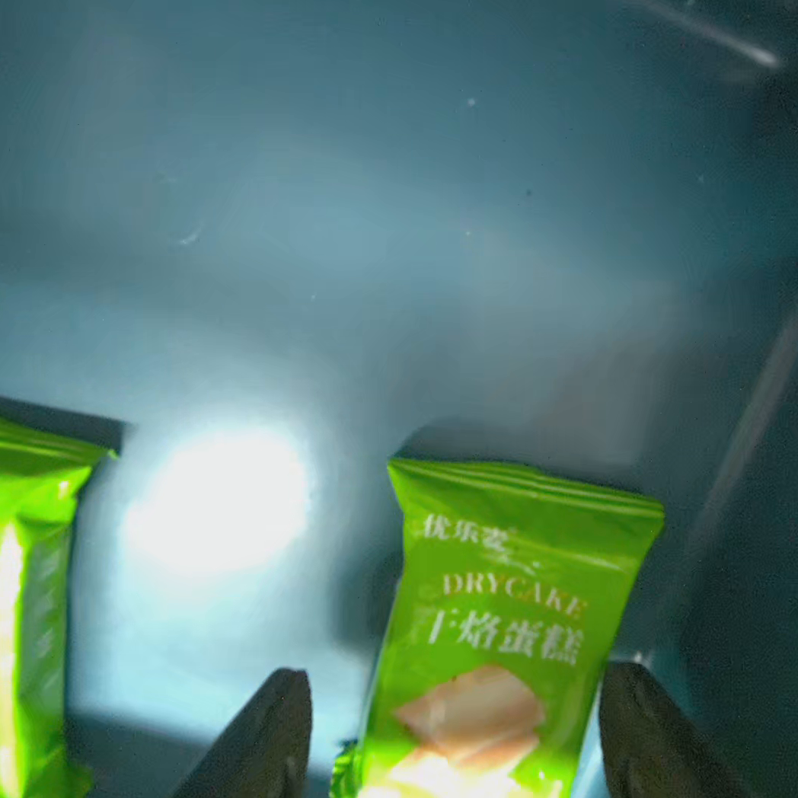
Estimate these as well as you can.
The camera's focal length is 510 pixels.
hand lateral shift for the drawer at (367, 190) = left by 1.2 cm
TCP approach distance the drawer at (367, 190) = 4.0 cm
